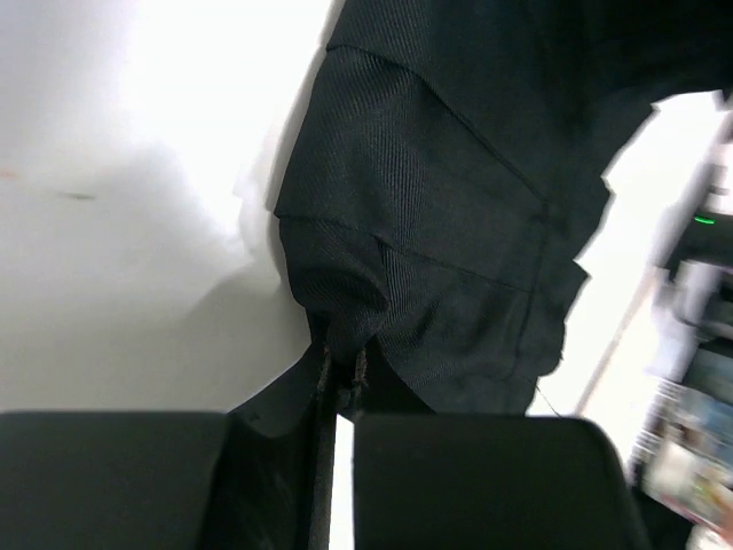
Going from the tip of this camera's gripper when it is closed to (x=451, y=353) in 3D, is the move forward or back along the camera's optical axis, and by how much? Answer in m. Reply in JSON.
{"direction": "forward", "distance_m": 0.034}

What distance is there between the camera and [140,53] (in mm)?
88

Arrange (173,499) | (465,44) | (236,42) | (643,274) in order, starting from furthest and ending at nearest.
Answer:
(643,274)
(465,44)
(236,42)
(173,499)

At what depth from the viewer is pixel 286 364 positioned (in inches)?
5.57

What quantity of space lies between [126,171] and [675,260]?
63.9 centimetres

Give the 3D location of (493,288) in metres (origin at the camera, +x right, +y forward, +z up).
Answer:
(0.057, 0.202, -0.004)

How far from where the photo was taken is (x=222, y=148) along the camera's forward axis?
4.18 inches

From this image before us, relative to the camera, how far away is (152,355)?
0.354 feet

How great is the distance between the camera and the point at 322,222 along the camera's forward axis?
125mm

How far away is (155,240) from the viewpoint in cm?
10.1

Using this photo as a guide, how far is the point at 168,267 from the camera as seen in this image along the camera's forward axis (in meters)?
0.105

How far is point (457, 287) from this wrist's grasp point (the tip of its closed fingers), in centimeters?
5.3

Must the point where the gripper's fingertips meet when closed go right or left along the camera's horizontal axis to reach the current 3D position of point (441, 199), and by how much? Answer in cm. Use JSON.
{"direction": "right", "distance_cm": 3.3}

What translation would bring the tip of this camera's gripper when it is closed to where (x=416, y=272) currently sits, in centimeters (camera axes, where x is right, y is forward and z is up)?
(2.3, 0.8, 1.9)

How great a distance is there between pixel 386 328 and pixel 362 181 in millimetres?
51

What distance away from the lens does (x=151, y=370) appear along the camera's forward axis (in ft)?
0.357

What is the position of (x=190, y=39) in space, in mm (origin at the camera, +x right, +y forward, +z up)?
(-37, 94, 51)

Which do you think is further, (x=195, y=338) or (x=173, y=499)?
(x=195, y=338)

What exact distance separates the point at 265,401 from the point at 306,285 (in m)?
0.053

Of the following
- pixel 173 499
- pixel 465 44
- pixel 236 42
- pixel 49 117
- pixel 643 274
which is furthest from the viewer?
pixel 643 274

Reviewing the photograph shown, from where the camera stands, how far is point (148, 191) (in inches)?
3.81

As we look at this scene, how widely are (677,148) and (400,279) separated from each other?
0.419 metres

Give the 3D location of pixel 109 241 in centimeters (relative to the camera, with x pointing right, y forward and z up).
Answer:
(-5.4, 9.4, 0.8)

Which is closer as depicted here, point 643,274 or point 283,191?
point 283,191

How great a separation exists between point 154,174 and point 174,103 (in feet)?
0.052

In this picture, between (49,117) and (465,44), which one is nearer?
(49,117)

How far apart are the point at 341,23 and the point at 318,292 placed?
0.243ft
